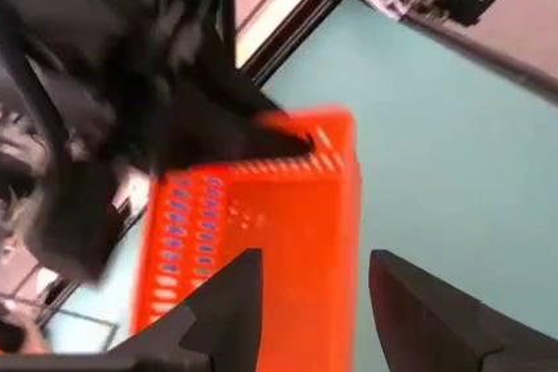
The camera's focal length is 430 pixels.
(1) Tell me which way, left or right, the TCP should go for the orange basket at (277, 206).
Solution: Left for the orange basket at (277, 206).
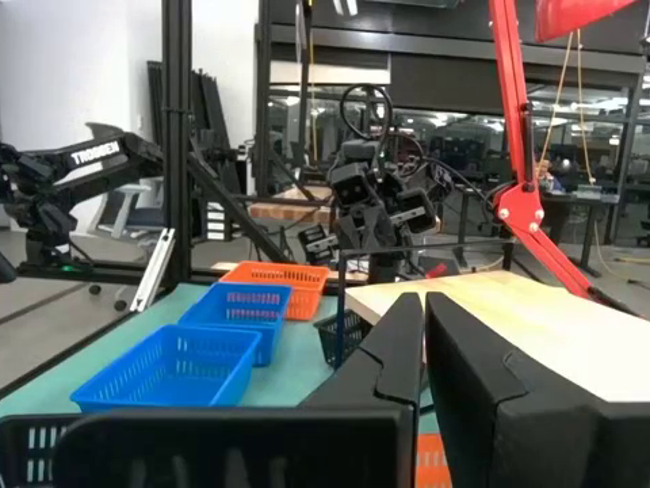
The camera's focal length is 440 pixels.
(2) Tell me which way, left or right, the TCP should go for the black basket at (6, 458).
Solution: Left for the black basket at (6, 458).
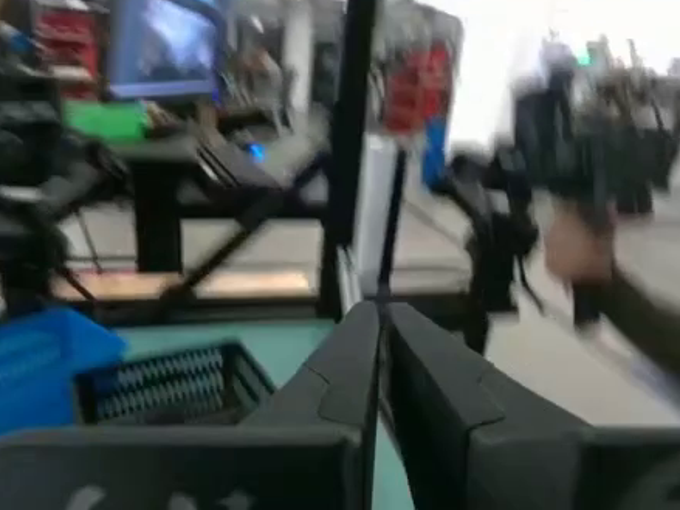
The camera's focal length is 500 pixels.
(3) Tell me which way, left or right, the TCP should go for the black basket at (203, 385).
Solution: Left for the black basket.
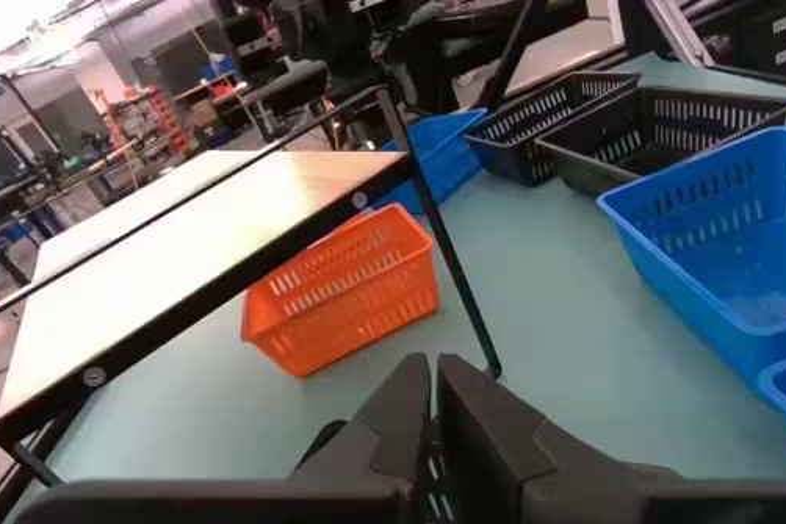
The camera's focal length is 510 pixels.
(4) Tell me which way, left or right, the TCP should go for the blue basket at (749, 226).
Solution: Right for the blue basket at (749, 226).
